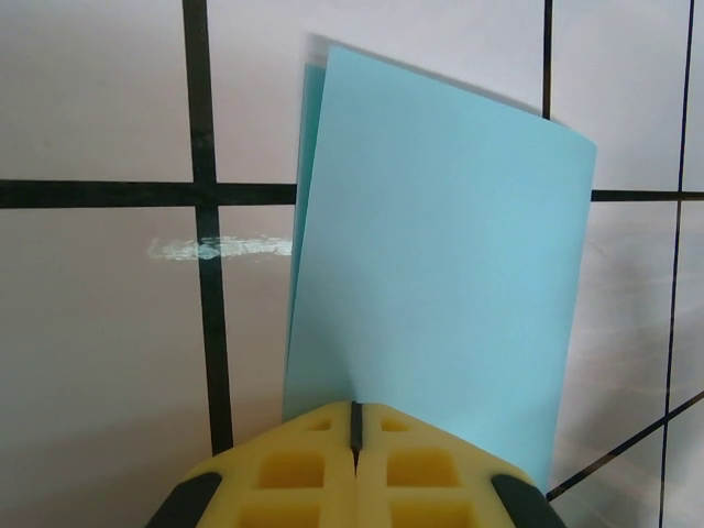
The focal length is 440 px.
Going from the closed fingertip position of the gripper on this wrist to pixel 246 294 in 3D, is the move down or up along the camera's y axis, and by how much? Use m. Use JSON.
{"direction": "up", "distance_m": 0.029}

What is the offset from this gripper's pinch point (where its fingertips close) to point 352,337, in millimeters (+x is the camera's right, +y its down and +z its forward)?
(-1, -19, 1)

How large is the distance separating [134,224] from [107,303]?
1.3 centimetres

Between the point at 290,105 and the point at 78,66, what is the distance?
1.36 inches

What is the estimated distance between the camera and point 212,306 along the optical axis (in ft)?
0.255

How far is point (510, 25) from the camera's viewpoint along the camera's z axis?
11.6cm

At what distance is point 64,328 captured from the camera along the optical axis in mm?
65

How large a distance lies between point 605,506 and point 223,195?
0.188m

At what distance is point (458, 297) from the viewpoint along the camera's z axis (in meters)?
0.113

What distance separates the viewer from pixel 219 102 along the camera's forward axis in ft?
0.247

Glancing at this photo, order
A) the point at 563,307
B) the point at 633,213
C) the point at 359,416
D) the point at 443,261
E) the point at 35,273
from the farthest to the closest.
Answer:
the point at 633,213 > the point at 563,307 > the point at 443,261 > the point at 359,416 > the point at 35,273

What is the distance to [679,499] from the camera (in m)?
0.214

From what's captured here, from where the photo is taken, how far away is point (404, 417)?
82 millimetres

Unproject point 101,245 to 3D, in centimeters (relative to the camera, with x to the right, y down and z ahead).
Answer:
(-3.9, -0.3, 6.7)

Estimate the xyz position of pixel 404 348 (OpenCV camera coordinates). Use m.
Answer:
(0.013, 0.019, 0.104)

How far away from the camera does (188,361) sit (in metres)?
0.076

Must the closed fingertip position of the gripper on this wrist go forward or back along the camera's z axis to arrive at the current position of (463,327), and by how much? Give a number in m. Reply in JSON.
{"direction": "forward", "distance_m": 0.021}

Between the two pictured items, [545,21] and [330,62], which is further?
[545,21]

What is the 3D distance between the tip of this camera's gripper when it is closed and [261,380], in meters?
0.024

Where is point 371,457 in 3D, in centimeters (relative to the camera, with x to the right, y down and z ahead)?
(0.3, 3.0, 6.9)

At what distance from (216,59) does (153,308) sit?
0.044 meters

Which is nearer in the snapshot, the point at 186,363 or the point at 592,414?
the point at 186,363

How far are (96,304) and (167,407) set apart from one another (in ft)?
0.070

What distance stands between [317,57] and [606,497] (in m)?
0.191

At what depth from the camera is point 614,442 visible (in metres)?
0.170

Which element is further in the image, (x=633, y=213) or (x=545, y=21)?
(x=633, y=213)

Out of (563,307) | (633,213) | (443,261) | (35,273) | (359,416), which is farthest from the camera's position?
(633,213)
